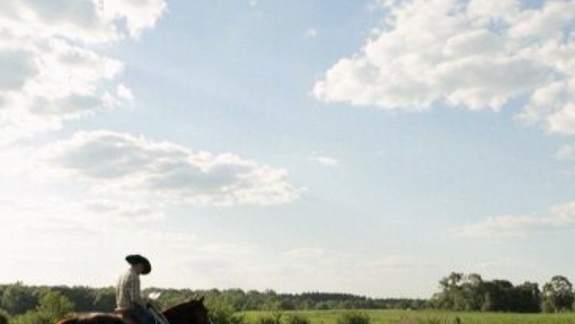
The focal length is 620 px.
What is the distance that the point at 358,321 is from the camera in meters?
51.5

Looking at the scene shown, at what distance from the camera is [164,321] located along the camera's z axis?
1236 centimetres

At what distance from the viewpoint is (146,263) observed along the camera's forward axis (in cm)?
1220

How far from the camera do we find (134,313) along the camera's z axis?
1180 centimetres

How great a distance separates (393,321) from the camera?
62288 millimetres

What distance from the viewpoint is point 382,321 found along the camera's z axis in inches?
2982

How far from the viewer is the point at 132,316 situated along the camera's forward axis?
463 inches
